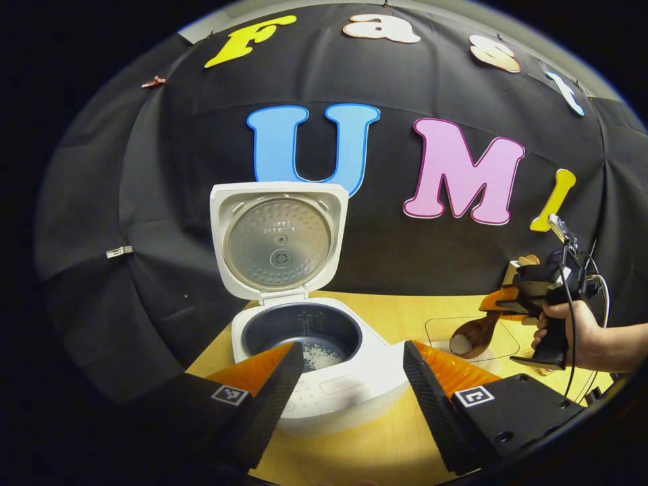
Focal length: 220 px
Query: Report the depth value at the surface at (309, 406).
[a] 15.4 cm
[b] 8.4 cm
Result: [a]
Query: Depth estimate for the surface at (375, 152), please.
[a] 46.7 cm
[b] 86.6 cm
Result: [a]
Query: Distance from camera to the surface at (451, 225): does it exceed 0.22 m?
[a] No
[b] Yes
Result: [b]
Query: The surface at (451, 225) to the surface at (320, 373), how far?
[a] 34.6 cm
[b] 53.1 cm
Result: [b]
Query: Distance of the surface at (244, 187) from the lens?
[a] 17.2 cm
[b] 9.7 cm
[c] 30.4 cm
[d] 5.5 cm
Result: [c]
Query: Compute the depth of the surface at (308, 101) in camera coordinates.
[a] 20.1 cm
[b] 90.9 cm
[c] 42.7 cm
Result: [c]
